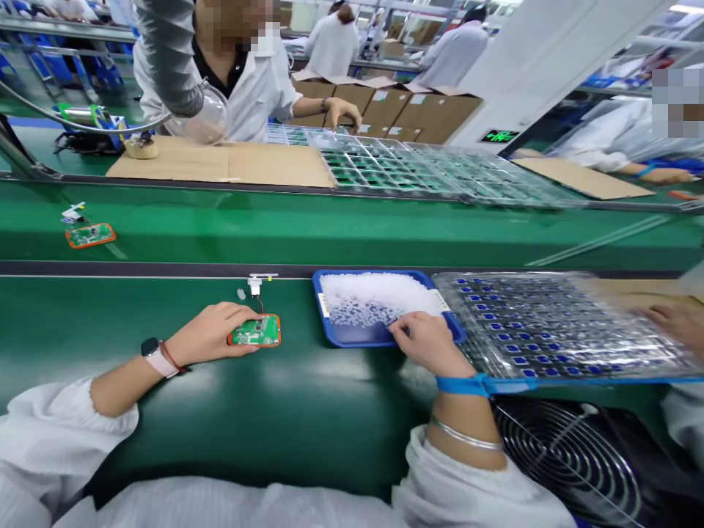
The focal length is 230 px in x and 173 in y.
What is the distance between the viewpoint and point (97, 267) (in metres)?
0.322

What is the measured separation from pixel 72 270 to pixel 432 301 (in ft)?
2.323

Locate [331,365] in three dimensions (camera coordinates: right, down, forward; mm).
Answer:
(-31, 201, 359)

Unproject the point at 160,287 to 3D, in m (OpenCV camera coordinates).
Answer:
(-0.378, 0.065, 0.368)

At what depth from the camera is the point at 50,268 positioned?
279 millimetres

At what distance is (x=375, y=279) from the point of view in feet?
1.533

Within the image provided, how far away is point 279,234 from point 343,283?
53.4 centimetres

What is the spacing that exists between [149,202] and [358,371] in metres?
0.802

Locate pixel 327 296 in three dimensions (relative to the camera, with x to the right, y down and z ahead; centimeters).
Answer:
(-4.2, 7.5, 41.2)

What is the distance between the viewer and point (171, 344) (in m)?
0.223

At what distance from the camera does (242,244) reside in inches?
33.65

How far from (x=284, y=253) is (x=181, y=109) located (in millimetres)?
729

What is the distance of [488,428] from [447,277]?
0.286 meters

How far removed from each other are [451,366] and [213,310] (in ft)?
0.998

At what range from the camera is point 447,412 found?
31.4cm

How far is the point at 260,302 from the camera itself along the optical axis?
352mm

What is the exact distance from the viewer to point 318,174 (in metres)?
0.681

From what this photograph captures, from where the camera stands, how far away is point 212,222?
2.415ft
